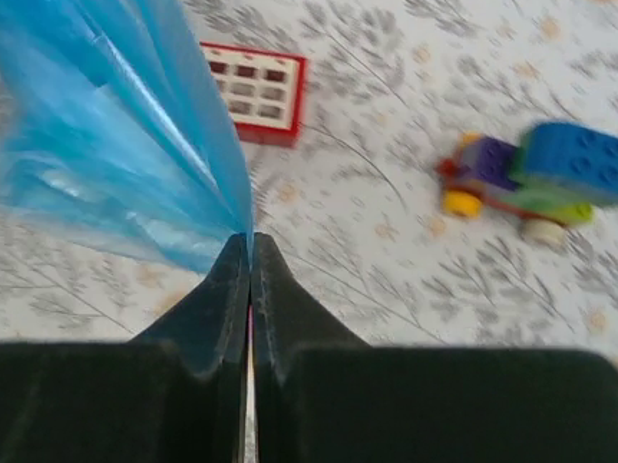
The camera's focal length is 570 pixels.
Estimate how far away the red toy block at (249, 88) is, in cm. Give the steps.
True size ~ 6.9 cm
Edges: (243, 140), (255, 49)
Size in the image = sqrt((255 - 243)**2 + (140 - 49)**2) = 92 px
Distance = focal length * true size / size in the image = 570 * 6.9 / 92 = 42.8 cm
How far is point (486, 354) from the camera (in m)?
0.034
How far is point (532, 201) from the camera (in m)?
0.380
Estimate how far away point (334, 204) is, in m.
0.432
